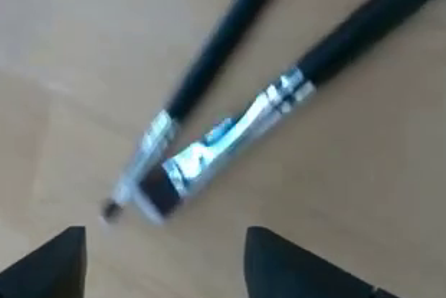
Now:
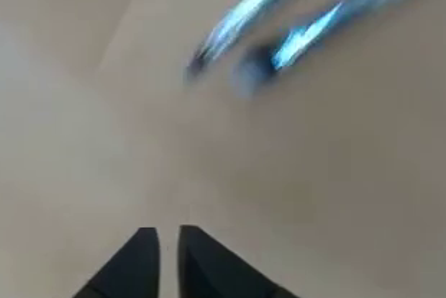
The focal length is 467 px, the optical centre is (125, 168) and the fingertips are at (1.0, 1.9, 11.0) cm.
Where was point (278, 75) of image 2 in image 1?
[178, 210]
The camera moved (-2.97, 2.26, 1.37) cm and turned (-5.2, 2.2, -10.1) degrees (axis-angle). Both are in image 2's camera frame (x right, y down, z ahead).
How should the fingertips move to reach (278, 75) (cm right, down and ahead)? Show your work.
Same point in image 1: (178, 210)
Lens distortion: small
Corrected for the turn = (178, 210) rotated by (5.2, -2.2, 10.1) degrees = (155, 175)
Disparity in x = 155 - 278 = -123 px
Pixels from centre = 155 - 125 = 30 px
Depth = (focal length * move right - pixels from centre * move ahead) / disparity = (467 * (-2.97) - 30 * 1.37) / (-123) = (-1386.99 - 41.1) / (-123) = -1428.09 / (-123) = 11.6 cm
Right of the camera = (x - centre x) * depth / focal length = (278 - 125) * 11.6 / 467 = 3.8 cm
Down from the camera = (y - centre y) * depth / focal length = (75 - 168) * 11.6 / 467 = -2.3 cm
From the fingertips = (right, down, depth) - fingertips = (3.8, -2.3, 11.6) - (1.0, 1.9, 11.0) = (2.8, -4.2, 0.6) cm
If I closed now, would that point be between the fingertips? no
